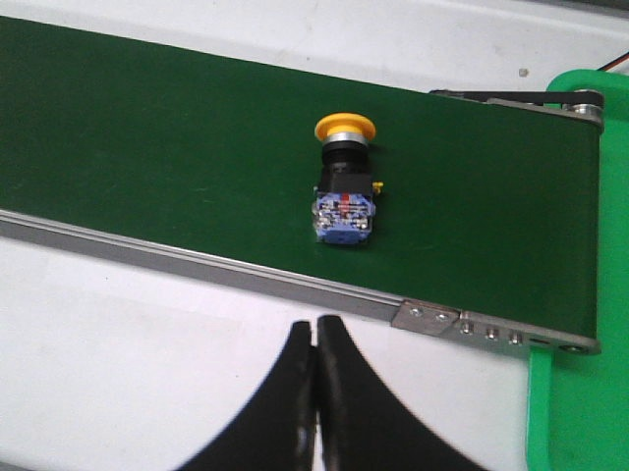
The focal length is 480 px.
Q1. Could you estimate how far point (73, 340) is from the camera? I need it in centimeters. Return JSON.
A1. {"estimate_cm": 34.1}

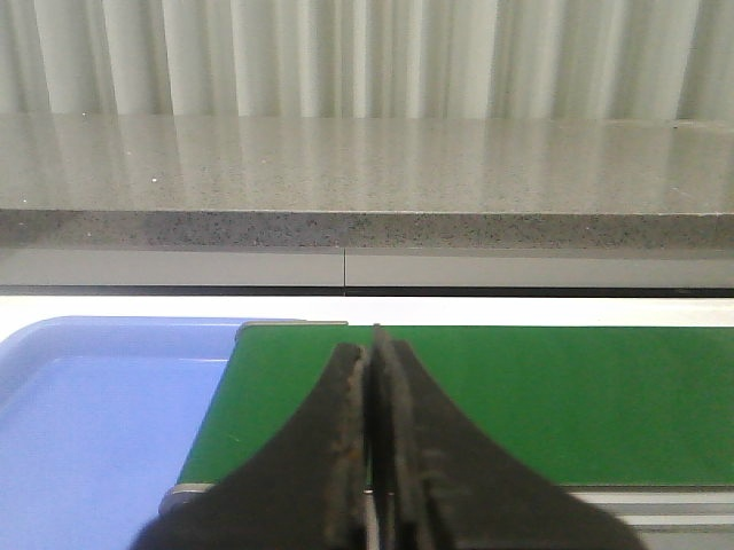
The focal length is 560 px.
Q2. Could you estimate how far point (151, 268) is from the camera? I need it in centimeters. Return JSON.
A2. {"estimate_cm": 59.7}

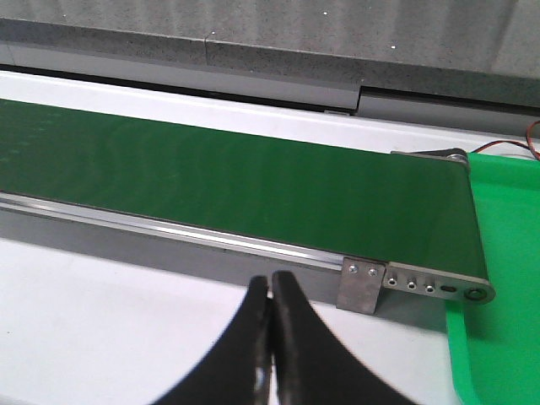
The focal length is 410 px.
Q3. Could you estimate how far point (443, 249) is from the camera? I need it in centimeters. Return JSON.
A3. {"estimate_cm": 33.5}

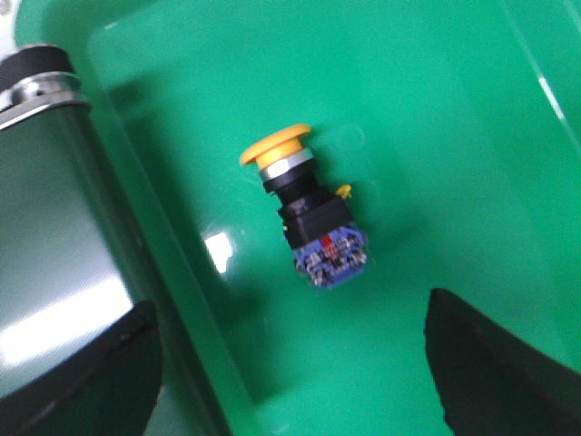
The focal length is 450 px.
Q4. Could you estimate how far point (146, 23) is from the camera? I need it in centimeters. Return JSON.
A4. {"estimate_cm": 24.4}

